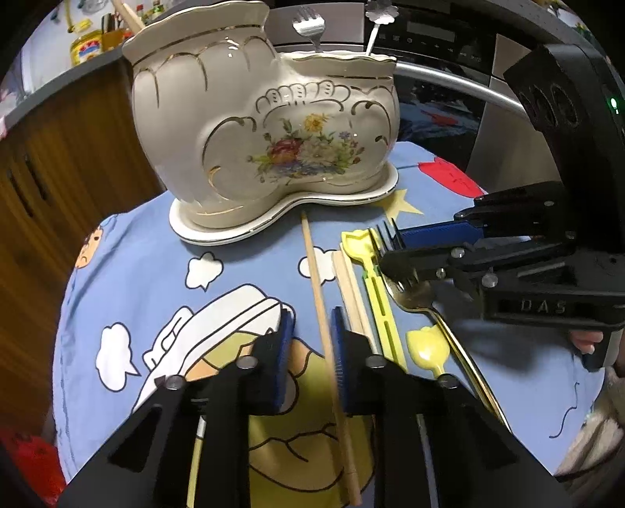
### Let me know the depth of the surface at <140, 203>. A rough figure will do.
25 in.

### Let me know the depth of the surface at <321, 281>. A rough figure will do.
6 in.

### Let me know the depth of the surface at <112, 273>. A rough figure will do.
6 in.

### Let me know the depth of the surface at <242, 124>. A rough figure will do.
4 in.

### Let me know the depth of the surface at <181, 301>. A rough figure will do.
5 in.

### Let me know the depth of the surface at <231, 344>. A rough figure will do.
5 in.

